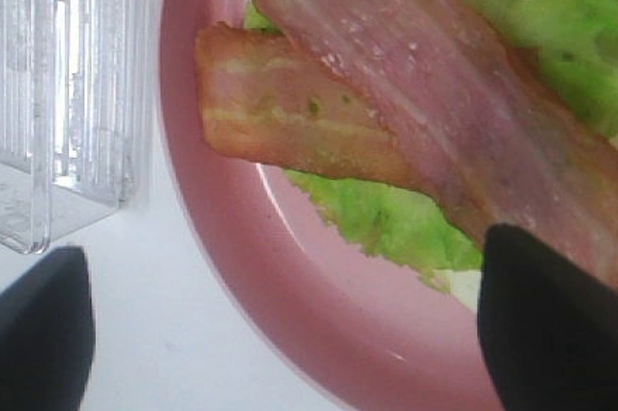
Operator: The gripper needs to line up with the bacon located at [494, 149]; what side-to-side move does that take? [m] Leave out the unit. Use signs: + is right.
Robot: 0.057
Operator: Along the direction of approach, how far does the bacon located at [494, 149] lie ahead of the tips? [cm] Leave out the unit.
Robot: 5.9
